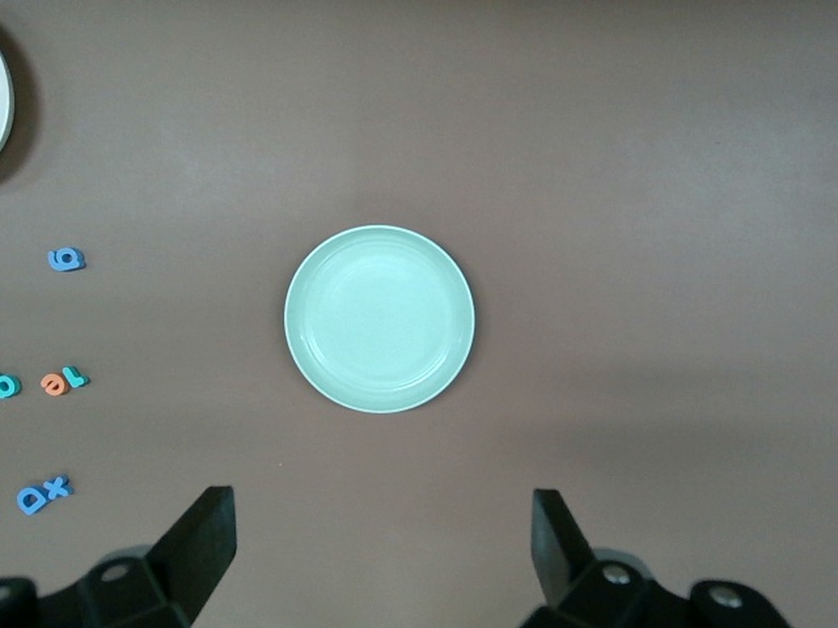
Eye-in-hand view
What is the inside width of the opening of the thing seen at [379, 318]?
~187 millimeters.
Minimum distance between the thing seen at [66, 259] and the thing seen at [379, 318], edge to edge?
~229 millimeters.
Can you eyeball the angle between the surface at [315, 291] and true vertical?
~72 degrees.
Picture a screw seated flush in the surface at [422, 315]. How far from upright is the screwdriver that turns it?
~2 degrees.
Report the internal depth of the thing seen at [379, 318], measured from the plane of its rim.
~18 millimeters.
